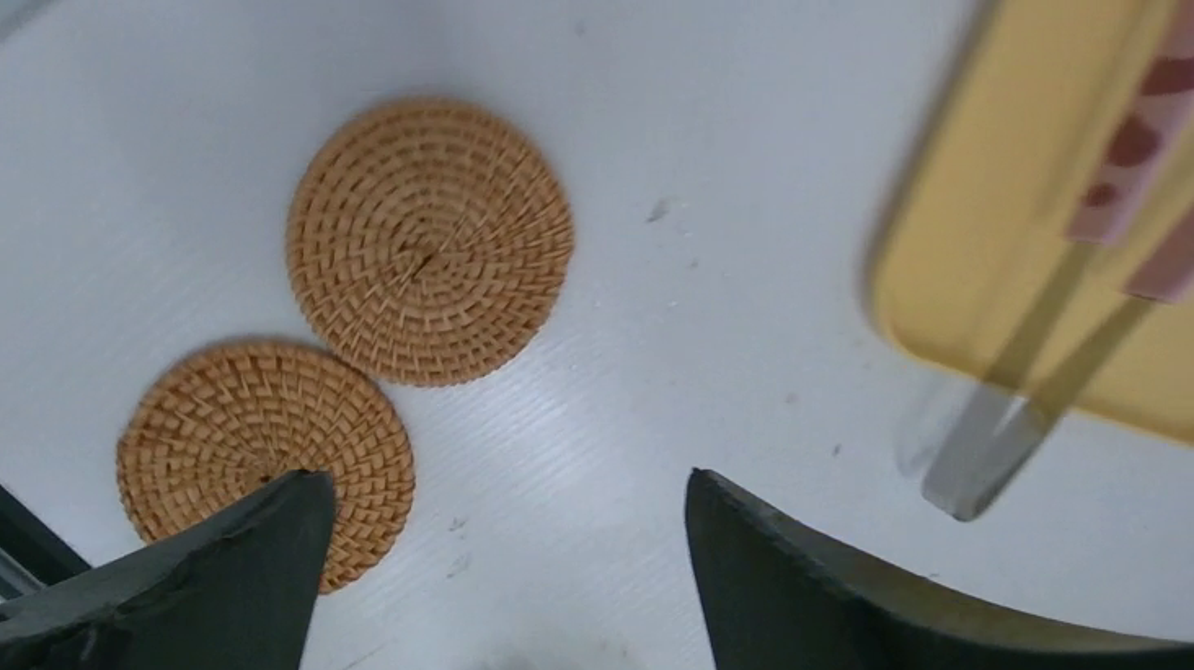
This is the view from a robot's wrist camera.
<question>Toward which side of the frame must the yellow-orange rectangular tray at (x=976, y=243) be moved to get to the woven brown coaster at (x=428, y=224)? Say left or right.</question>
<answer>Left.</answer>
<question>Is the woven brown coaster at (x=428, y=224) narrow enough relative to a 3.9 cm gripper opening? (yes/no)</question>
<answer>No.</answer>
